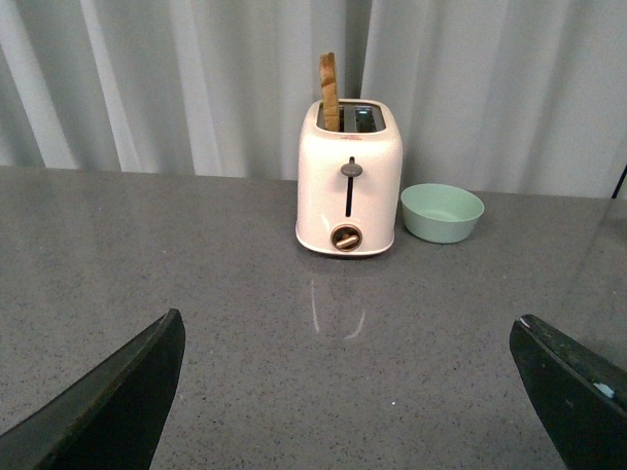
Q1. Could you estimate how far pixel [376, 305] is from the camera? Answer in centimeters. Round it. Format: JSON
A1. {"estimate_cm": 48}

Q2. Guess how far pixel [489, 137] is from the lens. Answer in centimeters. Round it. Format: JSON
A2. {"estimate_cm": 71}

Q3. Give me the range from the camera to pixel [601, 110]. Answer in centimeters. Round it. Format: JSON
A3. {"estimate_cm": 67}

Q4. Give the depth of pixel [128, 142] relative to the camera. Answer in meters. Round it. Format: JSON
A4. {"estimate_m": 0.76}

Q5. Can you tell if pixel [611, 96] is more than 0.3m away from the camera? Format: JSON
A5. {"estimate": true}

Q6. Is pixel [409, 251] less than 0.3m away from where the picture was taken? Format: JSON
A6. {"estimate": false}

